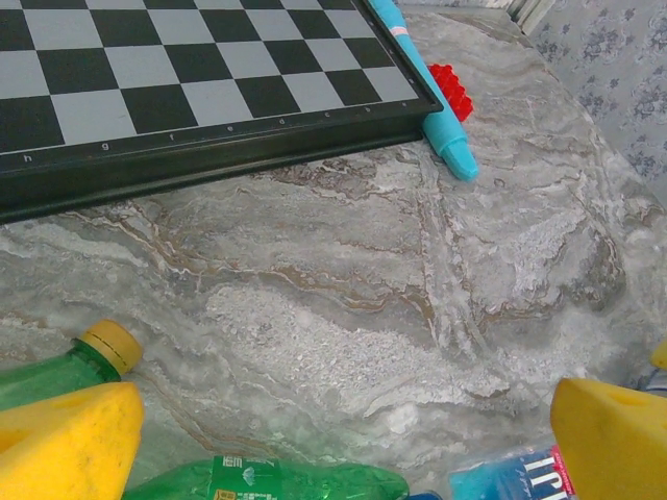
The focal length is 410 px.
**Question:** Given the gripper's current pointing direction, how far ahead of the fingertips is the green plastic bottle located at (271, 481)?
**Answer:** About 4.9 centimeters, forward only.

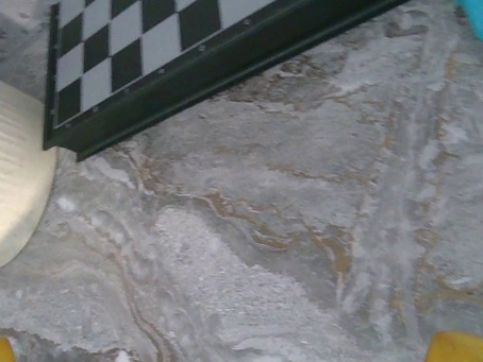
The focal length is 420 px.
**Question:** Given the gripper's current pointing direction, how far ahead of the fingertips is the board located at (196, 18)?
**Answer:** About 27.3 centimeters, forward only.

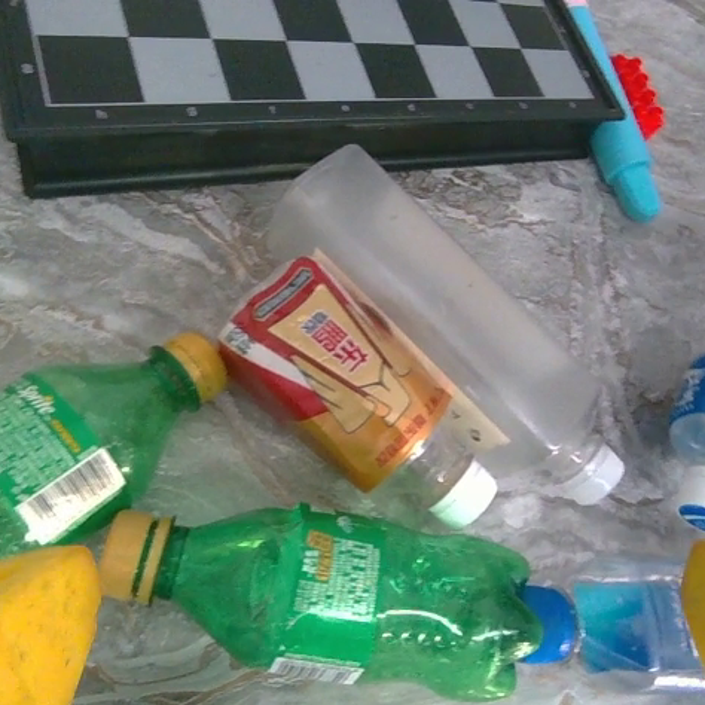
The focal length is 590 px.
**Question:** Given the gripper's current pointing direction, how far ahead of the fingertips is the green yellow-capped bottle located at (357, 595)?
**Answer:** About 7.5 centimeters, forward only.

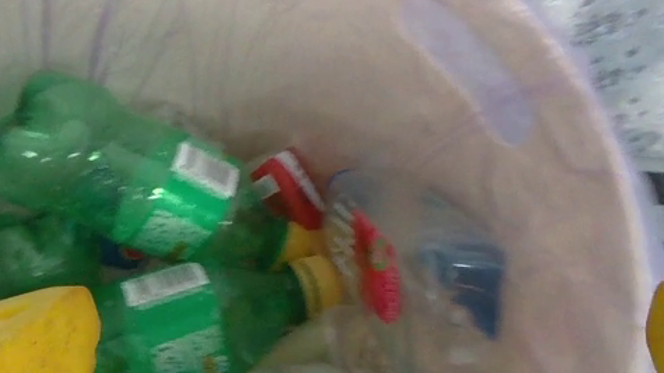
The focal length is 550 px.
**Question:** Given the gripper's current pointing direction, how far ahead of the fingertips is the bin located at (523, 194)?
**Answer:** About 13.3 centimeters, forward only.

